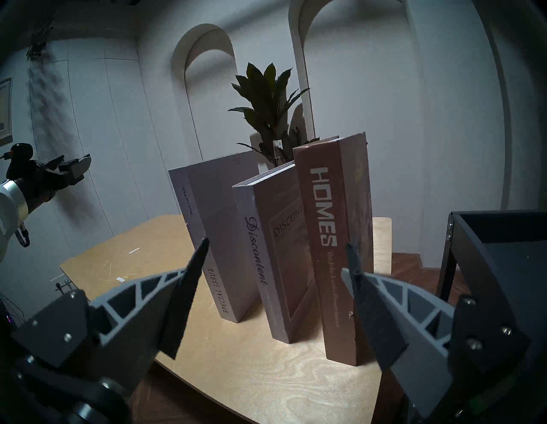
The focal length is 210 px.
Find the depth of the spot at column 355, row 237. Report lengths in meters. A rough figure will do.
The range from the camera to the spot at column 355, row 237 is 0.20 meters.
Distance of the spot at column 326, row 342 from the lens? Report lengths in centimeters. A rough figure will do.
The spot at column 326, row 342 sits 25 centimeters from the camera.
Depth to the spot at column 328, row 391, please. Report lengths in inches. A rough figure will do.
The spot at column 328, row 391 is at a depth of 8 inches.
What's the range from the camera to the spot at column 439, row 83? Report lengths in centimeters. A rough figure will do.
The spot at column 439, row 83 appears at a camera distance of 99 centimeters.
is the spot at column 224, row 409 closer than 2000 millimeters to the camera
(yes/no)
Yes.
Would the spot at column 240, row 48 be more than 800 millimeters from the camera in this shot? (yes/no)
Yes.
